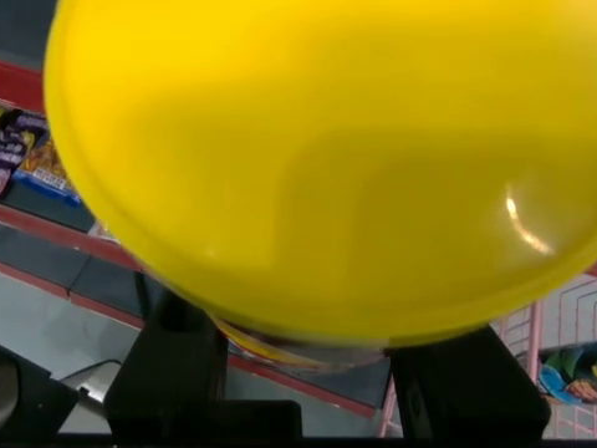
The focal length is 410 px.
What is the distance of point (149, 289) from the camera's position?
3.581 feet

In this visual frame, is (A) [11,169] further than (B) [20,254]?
No

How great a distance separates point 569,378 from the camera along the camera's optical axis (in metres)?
0.463

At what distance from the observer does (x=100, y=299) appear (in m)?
1.081

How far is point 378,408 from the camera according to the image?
0.960 metres

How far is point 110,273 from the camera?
1.108m

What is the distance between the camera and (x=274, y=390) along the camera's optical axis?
106.1 cm

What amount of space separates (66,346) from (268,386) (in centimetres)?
56.1

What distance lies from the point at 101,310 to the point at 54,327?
0.528 feet

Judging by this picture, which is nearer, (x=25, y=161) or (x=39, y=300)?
(x=25, y=161)

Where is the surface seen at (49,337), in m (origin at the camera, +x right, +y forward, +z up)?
(-0.689, 1.100, -0.316)

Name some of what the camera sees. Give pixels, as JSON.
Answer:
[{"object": "pink wire cart", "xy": [592, 325]}]

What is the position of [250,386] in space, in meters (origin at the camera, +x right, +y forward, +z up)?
(-0.124, 1.057, -0.417)

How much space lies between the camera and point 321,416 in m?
1.049

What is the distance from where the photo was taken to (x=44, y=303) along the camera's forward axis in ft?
3.729

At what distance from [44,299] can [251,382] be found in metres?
0.642

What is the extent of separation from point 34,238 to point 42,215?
20.01 inches

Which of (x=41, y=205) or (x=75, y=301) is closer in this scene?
(x=41, y=205)
